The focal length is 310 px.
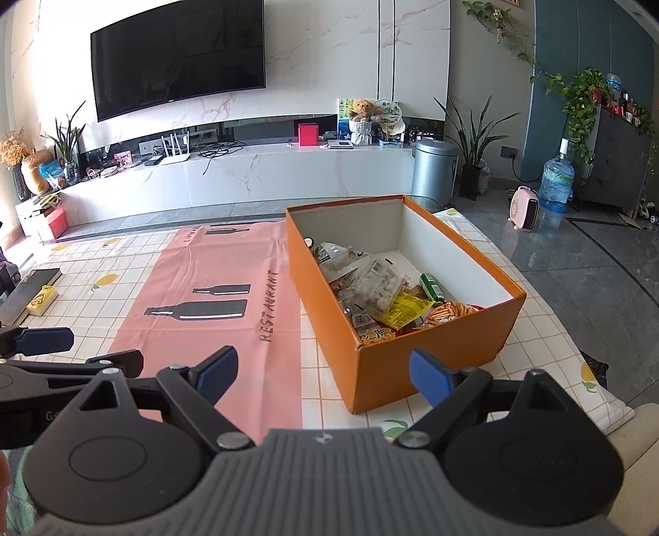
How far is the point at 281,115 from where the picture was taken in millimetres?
1773

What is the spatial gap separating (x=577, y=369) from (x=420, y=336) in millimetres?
304

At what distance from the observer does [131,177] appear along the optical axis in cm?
160.9

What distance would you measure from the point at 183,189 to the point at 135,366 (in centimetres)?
183.0

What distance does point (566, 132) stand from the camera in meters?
1.76

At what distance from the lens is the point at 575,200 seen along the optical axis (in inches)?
76.63

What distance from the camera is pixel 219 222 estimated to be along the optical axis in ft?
5.28

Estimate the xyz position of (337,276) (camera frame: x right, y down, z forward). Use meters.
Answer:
(0.015, -0.003, 0.444)

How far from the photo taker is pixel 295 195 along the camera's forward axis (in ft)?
5.99

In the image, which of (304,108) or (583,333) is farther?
(304,108)

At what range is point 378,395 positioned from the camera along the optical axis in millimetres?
302

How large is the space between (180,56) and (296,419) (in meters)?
1.99

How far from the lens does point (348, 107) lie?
1.73m

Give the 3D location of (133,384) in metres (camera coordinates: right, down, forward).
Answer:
(-0.059, 0.032, 0.076)

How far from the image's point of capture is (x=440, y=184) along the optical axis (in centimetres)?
163.0

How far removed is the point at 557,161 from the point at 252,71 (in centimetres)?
220.5

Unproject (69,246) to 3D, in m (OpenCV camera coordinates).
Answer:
(-0.719, -0.089, 0.635)

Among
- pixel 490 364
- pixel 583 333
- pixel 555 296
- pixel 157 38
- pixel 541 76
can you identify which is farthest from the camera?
pixel 541 76

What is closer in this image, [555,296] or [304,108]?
[555,296]

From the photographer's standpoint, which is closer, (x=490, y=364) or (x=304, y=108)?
(x=490, y=364)

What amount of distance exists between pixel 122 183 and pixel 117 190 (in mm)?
69

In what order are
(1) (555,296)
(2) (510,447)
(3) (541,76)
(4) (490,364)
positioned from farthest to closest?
(3) (541,76), (1) (555,296), (4) (490,364), (2) (510,447)

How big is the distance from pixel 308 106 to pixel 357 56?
1.513ft
